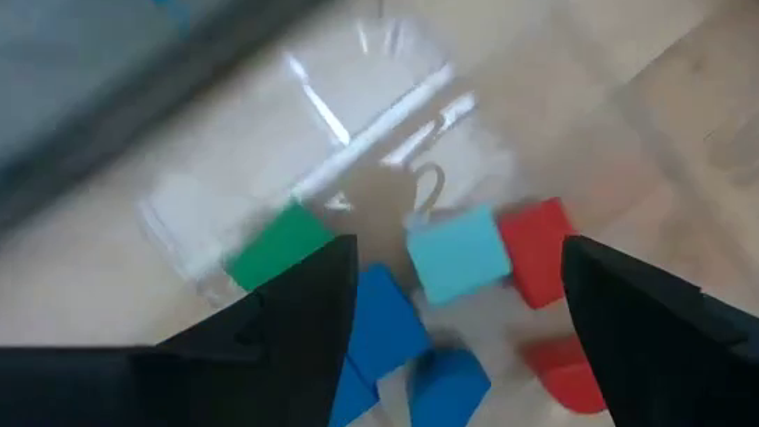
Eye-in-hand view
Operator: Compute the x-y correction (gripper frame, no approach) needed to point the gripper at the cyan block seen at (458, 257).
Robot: right by 0.7 centimeters / down by 3.6 centimeters
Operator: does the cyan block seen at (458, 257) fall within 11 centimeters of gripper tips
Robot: yep
